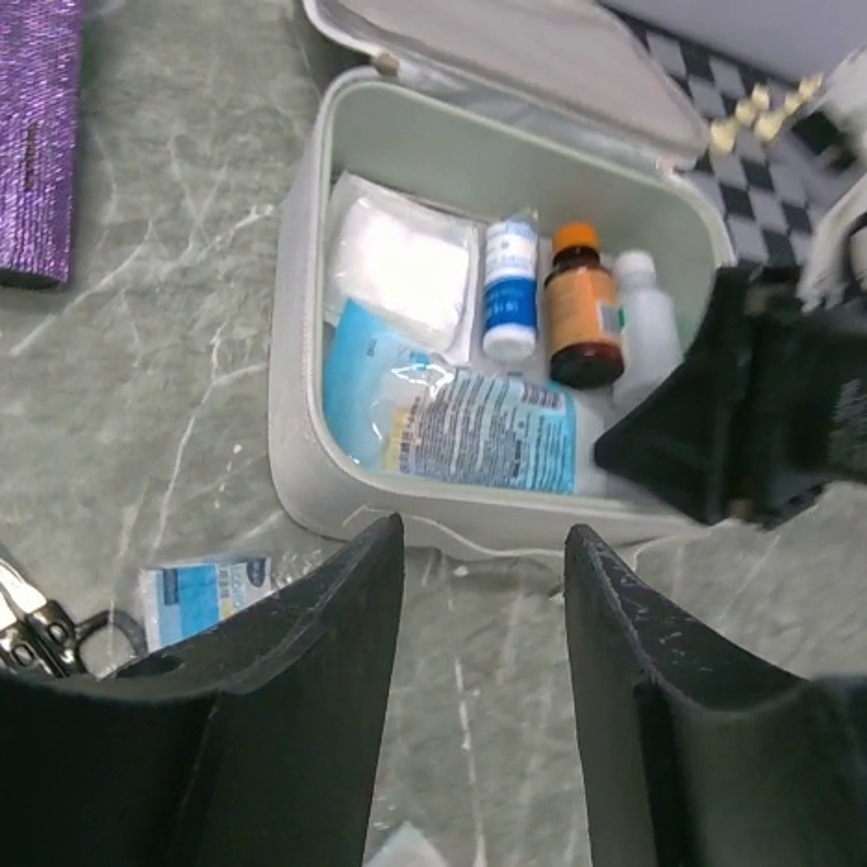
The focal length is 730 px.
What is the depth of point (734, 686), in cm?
7.0
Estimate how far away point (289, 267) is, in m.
0.341
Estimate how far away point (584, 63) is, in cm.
46.2
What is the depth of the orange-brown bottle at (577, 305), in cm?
43.2
